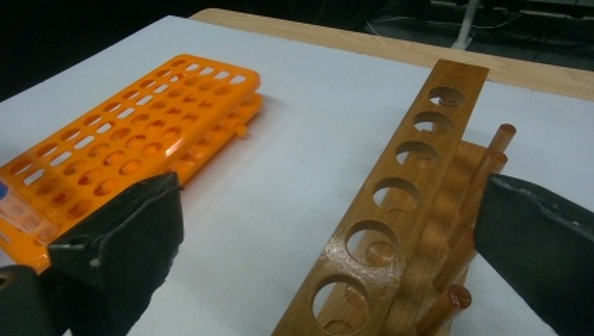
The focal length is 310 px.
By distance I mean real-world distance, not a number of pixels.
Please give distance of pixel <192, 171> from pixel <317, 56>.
24.5 cm
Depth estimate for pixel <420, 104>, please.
19.4 cm
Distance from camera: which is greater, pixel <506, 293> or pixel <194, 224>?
pixel <194, 224>
